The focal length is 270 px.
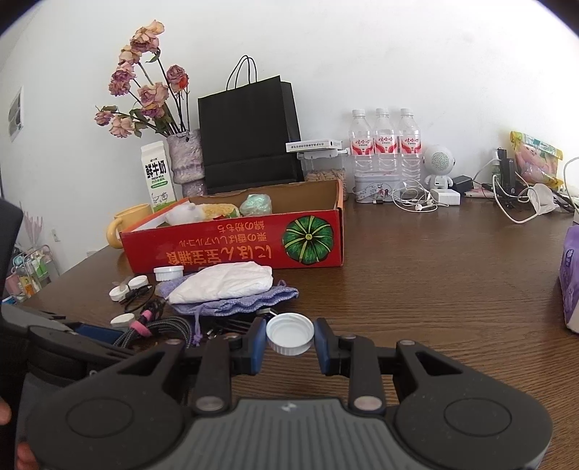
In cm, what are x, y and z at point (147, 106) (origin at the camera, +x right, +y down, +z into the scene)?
(-36.6, -39.8, 53.7)

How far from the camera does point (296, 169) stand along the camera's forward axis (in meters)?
0.628

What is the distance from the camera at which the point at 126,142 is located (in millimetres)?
829

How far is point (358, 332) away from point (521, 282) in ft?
0.684

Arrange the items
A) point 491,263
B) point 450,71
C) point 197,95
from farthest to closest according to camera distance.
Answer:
point 197,95 > point 450,71 > point 491,263

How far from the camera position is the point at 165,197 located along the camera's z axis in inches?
27.45

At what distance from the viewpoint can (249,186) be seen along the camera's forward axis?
670 millimetres

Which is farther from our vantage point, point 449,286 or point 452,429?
point 449,286

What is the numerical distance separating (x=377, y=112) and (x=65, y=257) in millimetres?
1818

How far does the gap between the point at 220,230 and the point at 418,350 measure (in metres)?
0.278

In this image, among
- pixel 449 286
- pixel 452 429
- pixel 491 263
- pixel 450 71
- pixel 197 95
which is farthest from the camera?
pixel 197 95

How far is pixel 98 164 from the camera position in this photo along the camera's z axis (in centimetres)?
90.5

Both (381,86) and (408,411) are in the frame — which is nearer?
(408,411)

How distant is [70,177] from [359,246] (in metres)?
1.427

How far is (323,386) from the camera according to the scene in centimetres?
16.6

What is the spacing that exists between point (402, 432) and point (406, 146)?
26.64 inches

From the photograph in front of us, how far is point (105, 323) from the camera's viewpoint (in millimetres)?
260

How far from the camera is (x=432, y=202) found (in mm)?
502

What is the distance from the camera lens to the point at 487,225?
38.2 cm

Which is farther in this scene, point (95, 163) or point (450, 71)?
point (95, 163)

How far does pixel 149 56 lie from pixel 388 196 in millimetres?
917

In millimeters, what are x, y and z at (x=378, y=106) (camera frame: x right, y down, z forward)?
(231, -407, 595)

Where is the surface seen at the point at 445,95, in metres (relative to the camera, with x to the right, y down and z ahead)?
(0.414, -0.442, 0.526)
